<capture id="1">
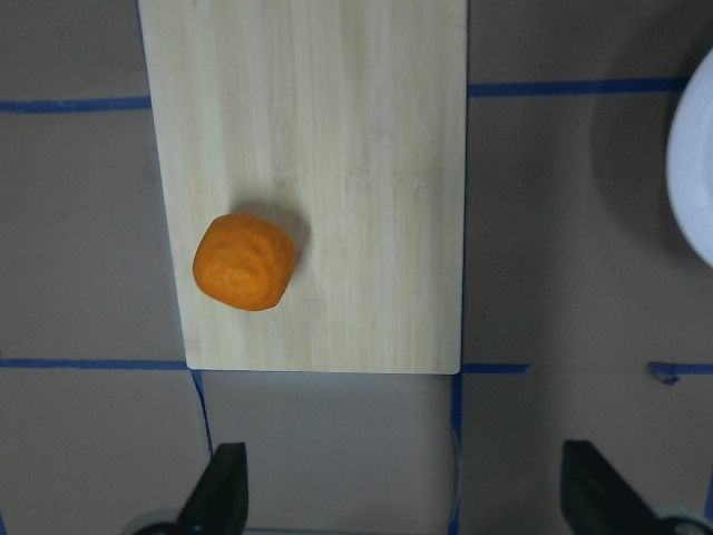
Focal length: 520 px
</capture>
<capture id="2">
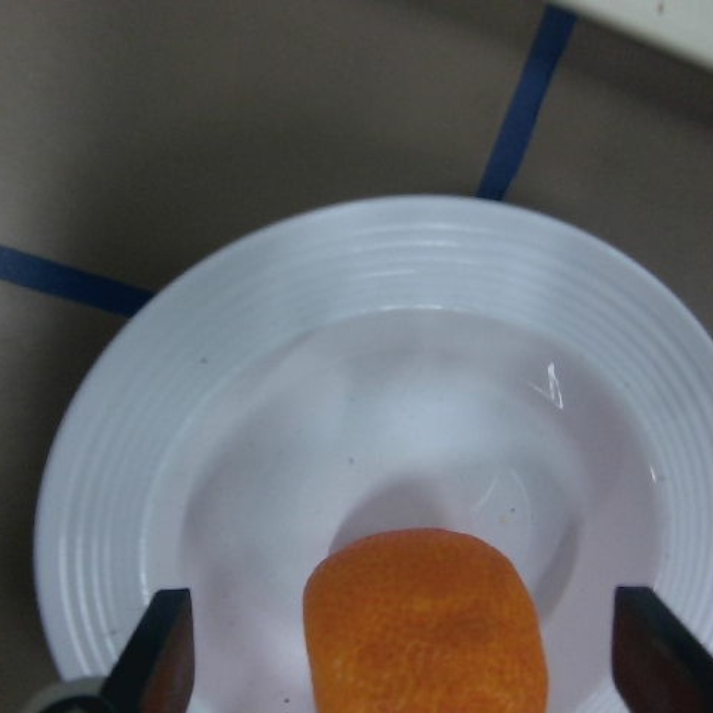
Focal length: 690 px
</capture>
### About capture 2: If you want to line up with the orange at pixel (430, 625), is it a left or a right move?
right

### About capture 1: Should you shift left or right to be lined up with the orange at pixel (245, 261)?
left

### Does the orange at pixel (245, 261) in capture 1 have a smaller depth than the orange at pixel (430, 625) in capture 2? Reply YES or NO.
NO

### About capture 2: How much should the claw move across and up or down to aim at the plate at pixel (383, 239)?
left by 0 cm, up by 9 cm

